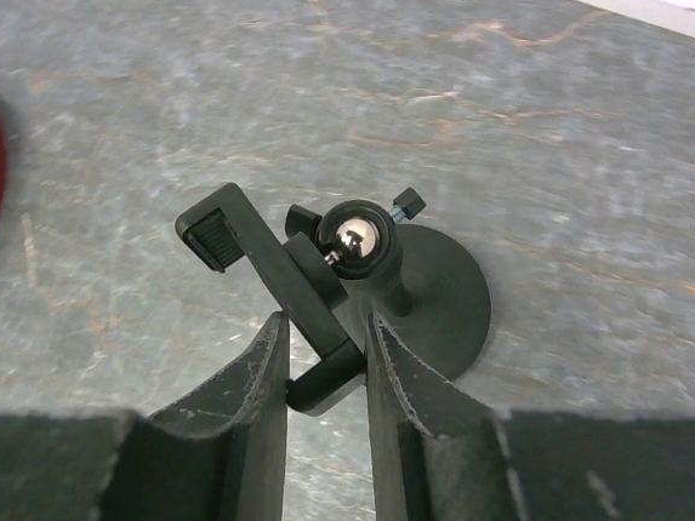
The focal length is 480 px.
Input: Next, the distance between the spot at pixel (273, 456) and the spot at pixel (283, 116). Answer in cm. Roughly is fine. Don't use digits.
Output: thirty-three centimetres
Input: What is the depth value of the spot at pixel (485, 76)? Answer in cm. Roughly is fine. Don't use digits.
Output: thirty-five centimetres
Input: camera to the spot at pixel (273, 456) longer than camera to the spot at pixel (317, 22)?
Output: no
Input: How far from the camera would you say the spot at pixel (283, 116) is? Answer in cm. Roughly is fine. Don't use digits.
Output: thirty-eight centimetres
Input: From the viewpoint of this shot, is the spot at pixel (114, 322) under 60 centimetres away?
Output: yes
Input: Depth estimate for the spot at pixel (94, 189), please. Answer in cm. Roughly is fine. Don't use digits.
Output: forty centimetres
